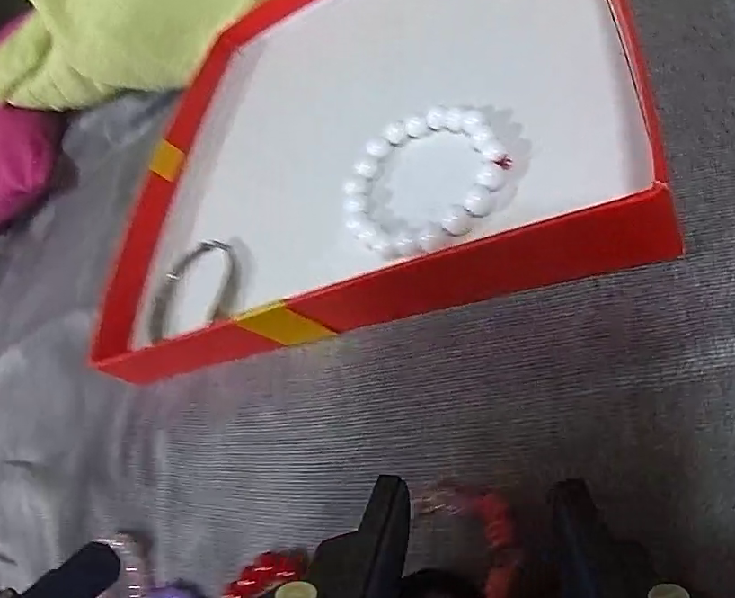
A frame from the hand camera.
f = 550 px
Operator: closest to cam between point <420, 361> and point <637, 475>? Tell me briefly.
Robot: Point <637, 475> is nearer.
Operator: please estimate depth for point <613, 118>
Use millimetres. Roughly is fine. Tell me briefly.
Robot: Close to 161 mm.
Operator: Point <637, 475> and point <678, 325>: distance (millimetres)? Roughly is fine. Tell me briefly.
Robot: Straight line: 41 mm.
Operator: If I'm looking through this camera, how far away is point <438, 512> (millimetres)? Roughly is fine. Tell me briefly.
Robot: Maybe 141 mm.
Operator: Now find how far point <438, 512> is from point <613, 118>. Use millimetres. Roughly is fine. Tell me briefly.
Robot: About 134 mm, straight-line.
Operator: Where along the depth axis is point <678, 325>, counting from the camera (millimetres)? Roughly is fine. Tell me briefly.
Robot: Point <678, 325> sits about 126 mm away.
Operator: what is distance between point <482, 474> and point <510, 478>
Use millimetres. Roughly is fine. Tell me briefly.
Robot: Straight line: 8 mm.
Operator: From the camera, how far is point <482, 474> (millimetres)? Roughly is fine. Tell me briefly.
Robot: The camera is 138 mm from point <482, 474>.
